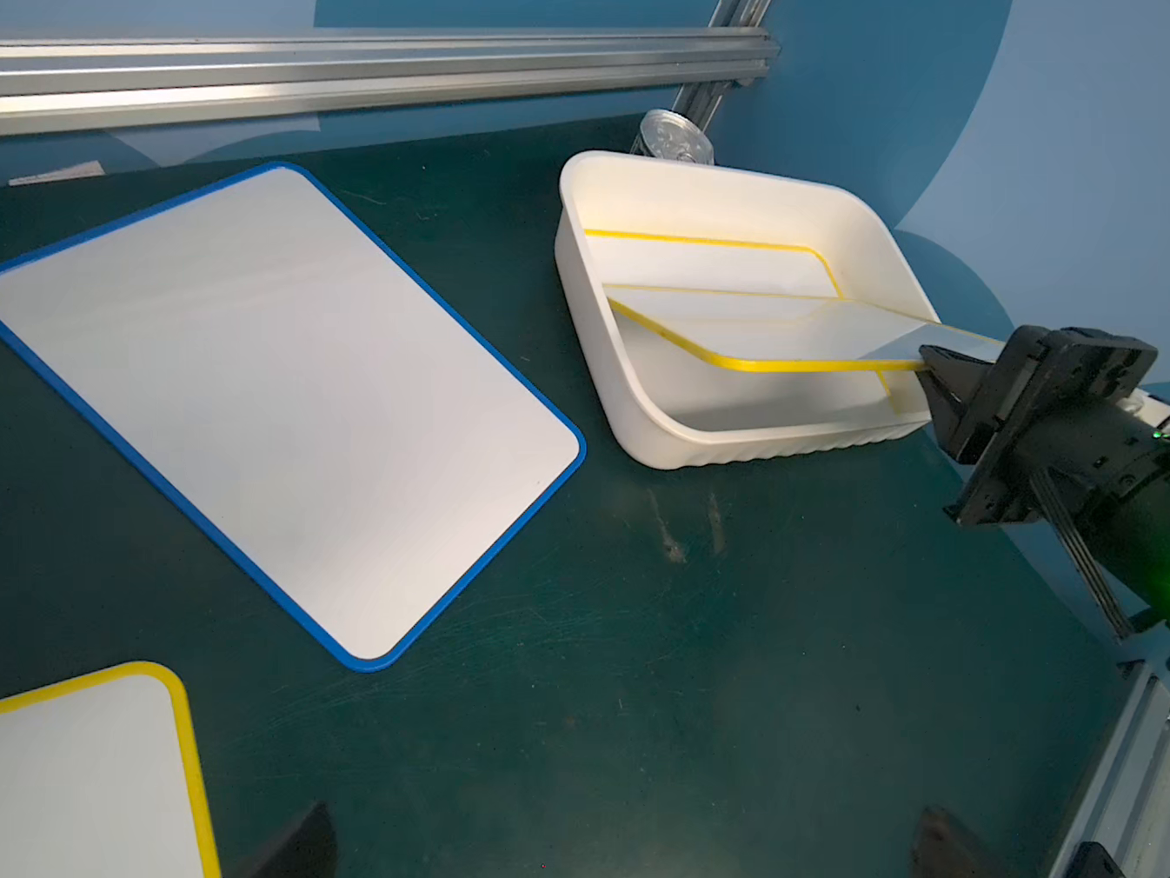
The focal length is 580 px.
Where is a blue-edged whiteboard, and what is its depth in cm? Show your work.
Position in the image: (232, 327)
Endpoints: (119, 221), (481, 567)
Span in pixels = sqrt((481 - 119)^2 + (567 - 221)^2) = 501 px
Physical span: about 29.3 cm
Depth = focal length * physical span / span in pixels = 580 * 29.3 / 501 = 33.9 cm
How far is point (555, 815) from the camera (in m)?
0.313
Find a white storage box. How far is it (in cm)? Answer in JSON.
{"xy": [661, 222], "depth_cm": 50.2}
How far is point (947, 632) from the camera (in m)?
0.472
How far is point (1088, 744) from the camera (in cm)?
48.3
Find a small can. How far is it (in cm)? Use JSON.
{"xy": [667, 138], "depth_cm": 50.2}
